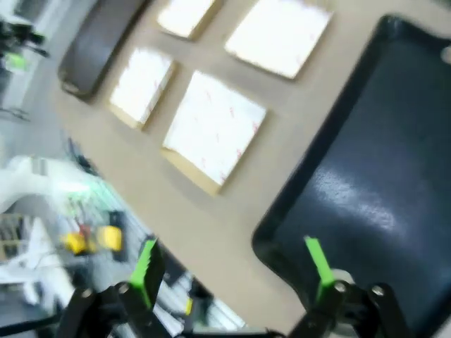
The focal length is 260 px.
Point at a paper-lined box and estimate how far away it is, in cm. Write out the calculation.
Location: (216, 122)
Endpoints: (183, 173), (233, 89)
Span in the image = √((233 − 183)² + (173 − 89)²) = 98 px
Real span ≈ 14.5 cm
Distance from the camera = focal length × real span ÷ span in the image = 260 × 14.5 ÷ 98 = 38.5 cm
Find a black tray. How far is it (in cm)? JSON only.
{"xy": [368, 190], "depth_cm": 27.8}
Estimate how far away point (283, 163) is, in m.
0.33
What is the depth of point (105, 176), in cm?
50.3
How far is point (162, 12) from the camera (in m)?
0.44
